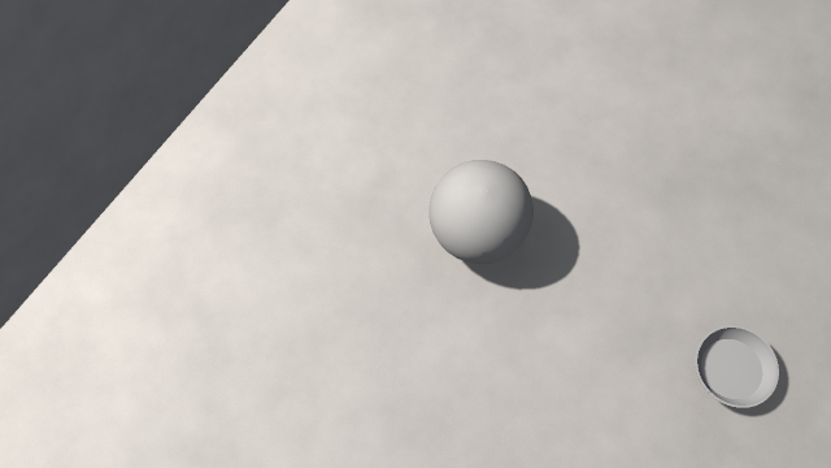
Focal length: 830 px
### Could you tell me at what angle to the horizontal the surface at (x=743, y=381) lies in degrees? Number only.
0

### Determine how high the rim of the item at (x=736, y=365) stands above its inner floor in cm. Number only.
0.9

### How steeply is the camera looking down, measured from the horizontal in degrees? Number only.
69

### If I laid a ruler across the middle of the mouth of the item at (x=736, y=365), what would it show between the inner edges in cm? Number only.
4.9

